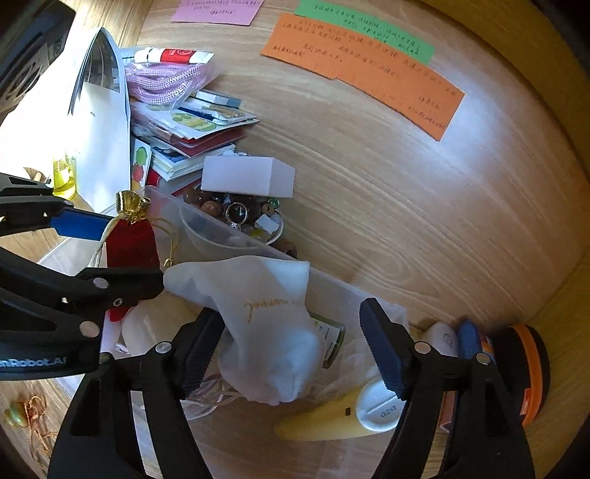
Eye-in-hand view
Prompt: distance from the white carton at 247,177 to the white cloth pouch at 273,324? (in meters) Answer in a sentence.
Response: The actual distance between the white carton at 247,177 and the white cloth pouch at 273,324 is close to 0.13 metres.

Prompt: Checking: how far is the white cap at 376,405 from the red pouch at 129,247? (in meters) Answer in a sentence.
Response: The 3D distance between the white cap at 376,405 and the red pouch at 129,247 comes to 0.16 metres.

Prompt: What is the distance between the camera and the white cloth pouch at 273,324? (in meters) Answer in a sentence.
Response: In camera coordinates, the white cloth pouch at 273,324 has a depth of 0.11 metres.

Prompt: For the white carton at 247,177 and the red pouch at 129,247, whose distance to the camera is larger? Answer in a sentence.
Response: Between the white carton at 247,177 and the red pouch at 129,247, the one lying at greater depth is the white carton.

Prompt: Report the depth value at point 291,246. (in meters) Tell me briefly.
Response: Point 291,246 appears at a camera distance of 0.29 metres.

